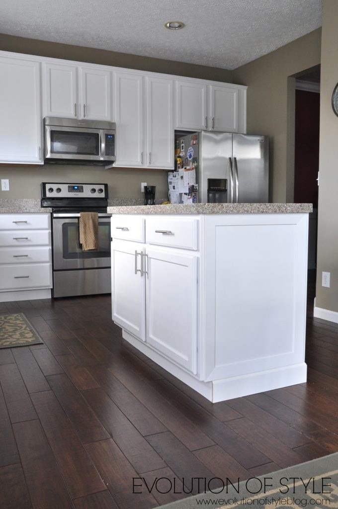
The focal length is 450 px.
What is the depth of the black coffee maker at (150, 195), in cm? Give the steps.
Edges: (149, 185), (149, 205)
Real size ≈ 21.8 cm
Size in pixels = 205 - 185 = 20 px
Depth = focal length · real size / size in pixels = 450 · 21.8 / 20 = 490.5 cm
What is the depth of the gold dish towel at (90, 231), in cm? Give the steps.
Edges: (88, 212), (88, 250)
Real size ≈ 37.6 cm
Size in pixels = 250 - 212 = 38 px
Depth = focal length · real size / size in pixels = 450 · 37.6 / 38 = 445.3 cm
